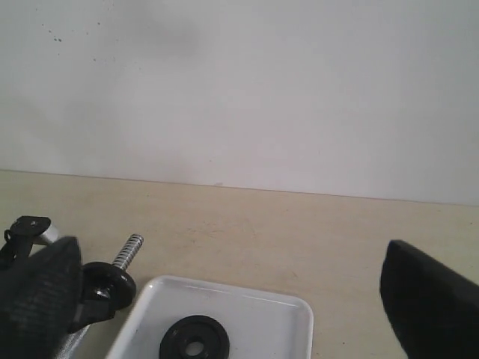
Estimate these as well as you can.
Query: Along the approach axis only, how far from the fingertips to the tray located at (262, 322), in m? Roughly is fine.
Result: 0.31
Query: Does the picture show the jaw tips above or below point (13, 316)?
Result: above
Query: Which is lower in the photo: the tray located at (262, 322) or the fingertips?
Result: the tray located at (262, 322)
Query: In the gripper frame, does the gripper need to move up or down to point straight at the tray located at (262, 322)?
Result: down
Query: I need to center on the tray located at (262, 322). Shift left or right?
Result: right
